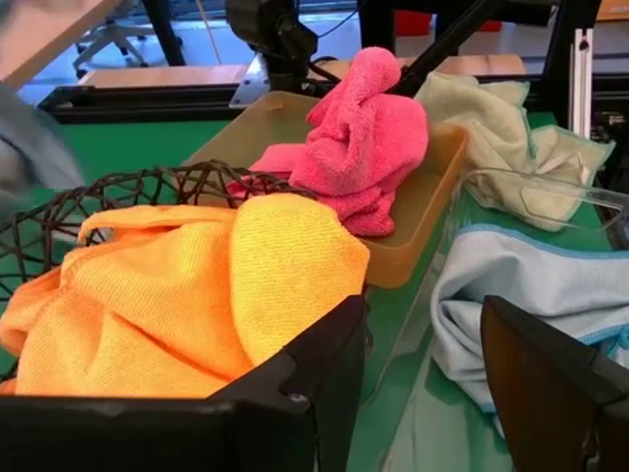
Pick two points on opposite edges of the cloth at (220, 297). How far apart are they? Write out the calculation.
Actual size ≈ 23.6 cm
Endpoints: (3, 316), (362, 285)
Size in pixels = sqrt((362 - 3)^2 + (316 - 285)^2) = 360 px
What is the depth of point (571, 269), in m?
0.307
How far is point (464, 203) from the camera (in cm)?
45.7
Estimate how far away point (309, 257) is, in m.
0.256
